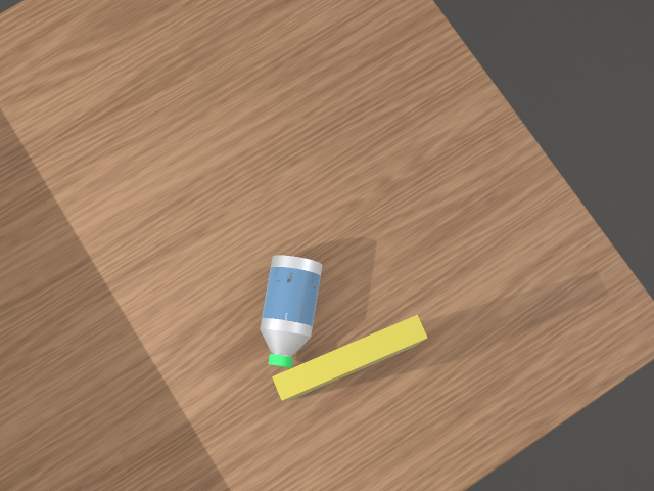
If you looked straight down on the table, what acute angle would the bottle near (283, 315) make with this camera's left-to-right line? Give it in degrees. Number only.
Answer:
81
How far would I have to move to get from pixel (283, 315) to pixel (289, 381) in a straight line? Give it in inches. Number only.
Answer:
4.5
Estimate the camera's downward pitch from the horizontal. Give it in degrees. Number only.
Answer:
79
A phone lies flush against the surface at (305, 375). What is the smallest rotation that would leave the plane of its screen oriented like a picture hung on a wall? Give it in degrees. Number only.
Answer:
90
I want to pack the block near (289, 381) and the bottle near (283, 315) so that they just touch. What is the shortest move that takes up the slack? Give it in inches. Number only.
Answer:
0.3
